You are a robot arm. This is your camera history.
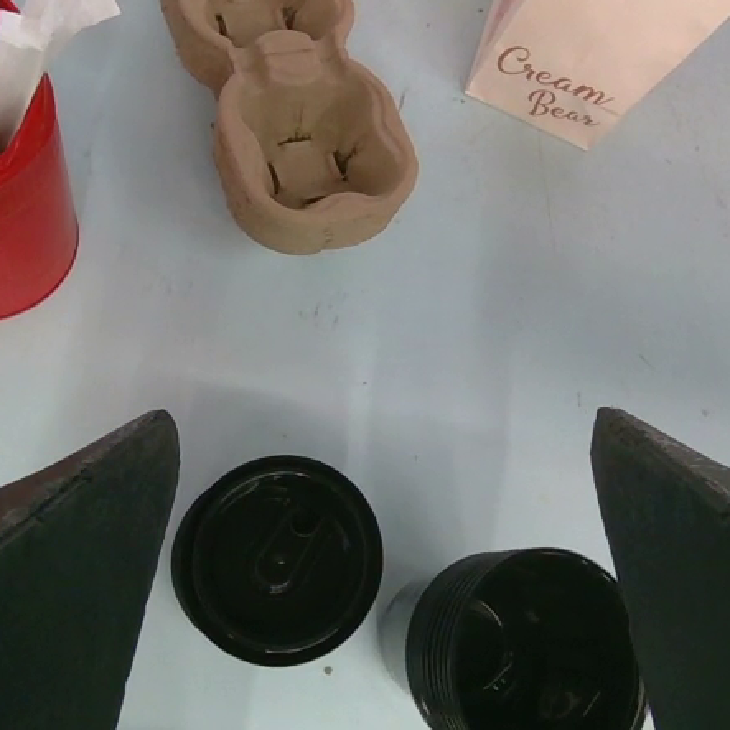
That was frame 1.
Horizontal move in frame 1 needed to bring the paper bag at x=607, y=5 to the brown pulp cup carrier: left.
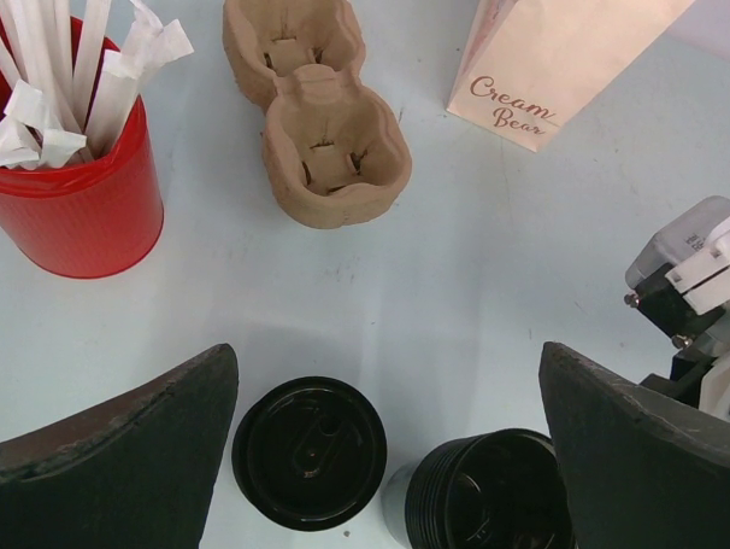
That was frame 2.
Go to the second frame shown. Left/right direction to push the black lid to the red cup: left.
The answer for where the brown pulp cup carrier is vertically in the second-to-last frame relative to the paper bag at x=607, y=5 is down.
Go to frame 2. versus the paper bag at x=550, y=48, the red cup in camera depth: closer
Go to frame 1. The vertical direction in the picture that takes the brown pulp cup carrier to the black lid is down.
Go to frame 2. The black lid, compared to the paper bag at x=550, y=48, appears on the left side in the image.
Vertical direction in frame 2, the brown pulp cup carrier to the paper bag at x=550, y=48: up.
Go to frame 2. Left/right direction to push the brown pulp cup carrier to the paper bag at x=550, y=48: right.
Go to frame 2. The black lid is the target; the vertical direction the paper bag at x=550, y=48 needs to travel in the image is down.
